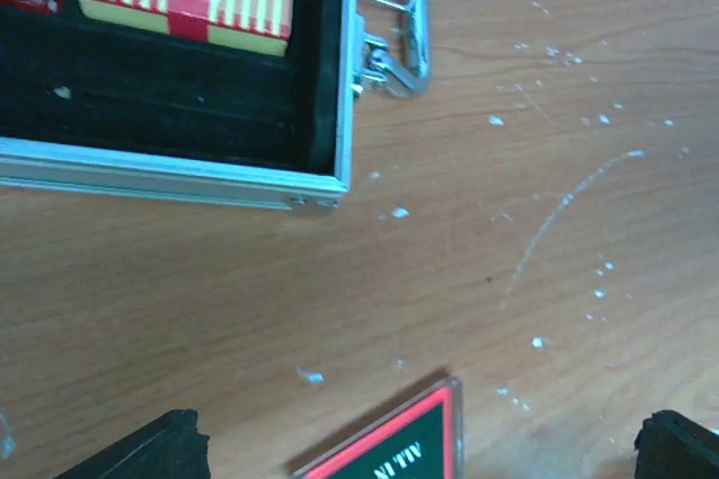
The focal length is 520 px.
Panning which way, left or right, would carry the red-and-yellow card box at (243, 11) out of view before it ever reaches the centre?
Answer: right
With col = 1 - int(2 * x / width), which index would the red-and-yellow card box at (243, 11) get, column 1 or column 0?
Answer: column 1
